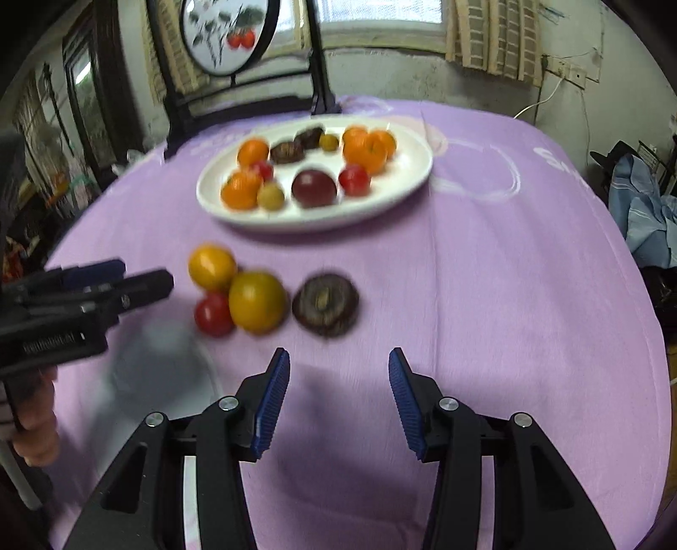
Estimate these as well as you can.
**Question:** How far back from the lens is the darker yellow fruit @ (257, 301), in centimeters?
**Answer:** 14.7

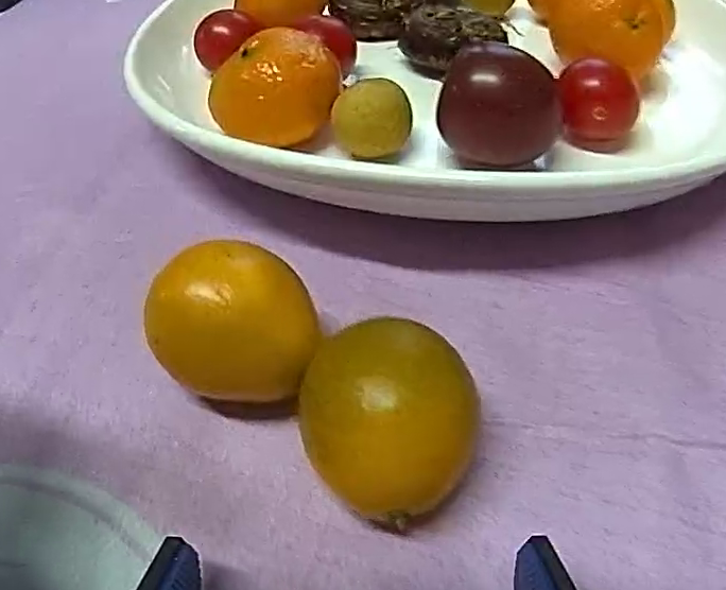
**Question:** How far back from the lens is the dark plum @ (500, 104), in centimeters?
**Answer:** 18.1

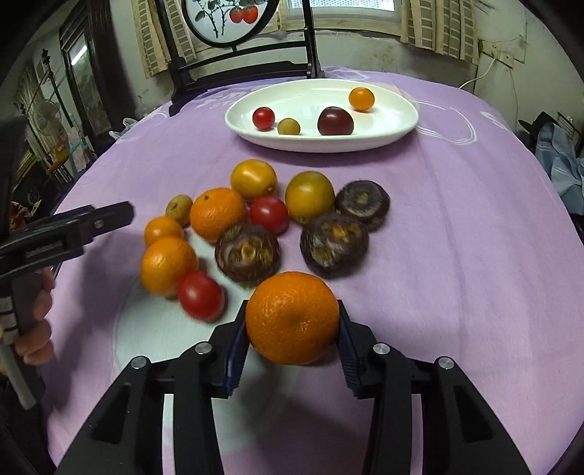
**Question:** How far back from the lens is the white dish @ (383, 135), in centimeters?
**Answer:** 17.8

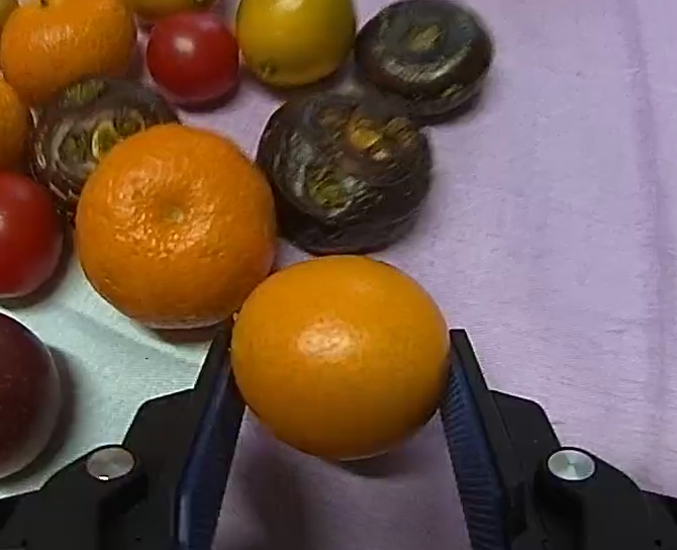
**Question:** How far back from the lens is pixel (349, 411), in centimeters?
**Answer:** 9.7

